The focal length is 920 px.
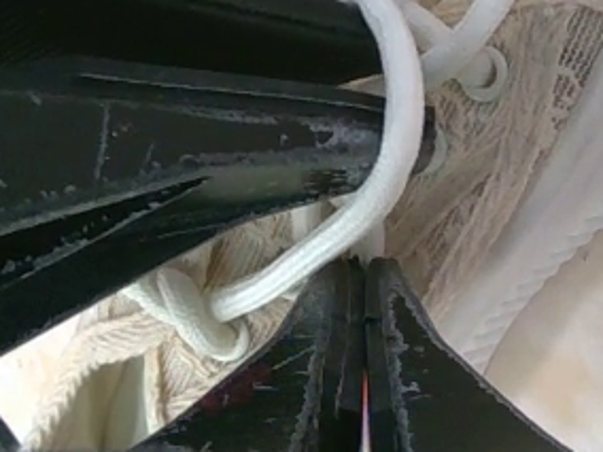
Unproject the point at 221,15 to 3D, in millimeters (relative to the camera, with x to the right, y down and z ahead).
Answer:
(-9, -25, 107)

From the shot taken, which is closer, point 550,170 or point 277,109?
point 277,109

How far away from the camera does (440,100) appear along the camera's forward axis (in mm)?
141

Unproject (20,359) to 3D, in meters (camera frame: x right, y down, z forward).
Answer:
(-0.104, 0.049, 0.359)

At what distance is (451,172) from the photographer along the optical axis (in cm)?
14.1

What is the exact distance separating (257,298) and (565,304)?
2.92 inches

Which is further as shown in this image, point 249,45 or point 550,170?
point 550,170

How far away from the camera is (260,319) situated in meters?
0.155

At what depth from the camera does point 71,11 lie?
0.330ft

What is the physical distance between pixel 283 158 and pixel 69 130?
0.089 feet

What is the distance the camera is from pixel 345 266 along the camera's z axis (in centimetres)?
13.5

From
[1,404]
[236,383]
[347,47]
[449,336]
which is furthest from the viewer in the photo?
[1,404]

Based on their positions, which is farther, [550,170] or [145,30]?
[550,170]

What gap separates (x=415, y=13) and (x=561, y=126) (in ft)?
0.091

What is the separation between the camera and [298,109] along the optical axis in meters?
0.113

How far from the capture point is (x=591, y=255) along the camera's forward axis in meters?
0.182

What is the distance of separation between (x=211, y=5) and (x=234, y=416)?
0.048 meters

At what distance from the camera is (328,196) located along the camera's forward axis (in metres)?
0.126

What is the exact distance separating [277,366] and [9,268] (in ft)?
0.116

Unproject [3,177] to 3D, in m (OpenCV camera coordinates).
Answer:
(-0.027, -0.005, 0.086)

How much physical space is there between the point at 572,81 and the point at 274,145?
0.162 ft

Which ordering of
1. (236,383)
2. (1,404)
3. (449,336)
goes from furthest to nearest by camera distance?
(1,404) > (449,336) > (236,383)

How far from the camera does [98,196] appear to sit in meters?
0.093
